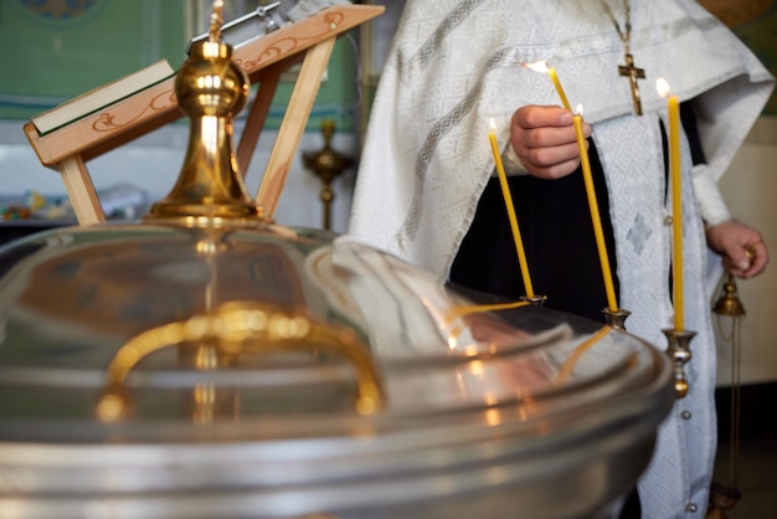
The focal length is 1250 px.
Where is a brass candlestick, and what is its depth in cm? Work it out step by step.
Position in the image: (327, 168)
Opposite edges: (327, 121), (327, 229)
Apparent size = 229 - 121 = 108 px
True size ≈ 25.2 cm
Distance = focal length × true size / apparent size = 1250 × 25.2 / 108 = 291.7 cm
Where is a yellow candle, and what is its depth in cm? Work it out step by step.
Position in the image: (675, 200)
Opposite edges: (665, 81), (680, 329)
Apparent size = √((680 - 665)² + (329 - 81)²) = 248 px
True size ≈ 19.5 cm
Distance = focal length × true size / apparent size = 1250 × 19.5 / 248 = 98.3 cm
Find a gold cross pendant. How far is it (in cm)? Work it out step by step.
Position in the image: (632, 80)
Opposite edges: (627, 52), (641, 114)
Apparent size = √((641 - 627)² + (114 - 52)²) = 64 px
True size ≈ 8.4 cm
Distance = focal length × true size / apparent size = 1250 × 8.4 / 64 = 164.1 cm
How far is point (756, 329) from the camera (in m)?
2.795
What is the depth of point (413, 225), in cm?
167.9
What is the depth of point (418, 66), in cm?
168.9
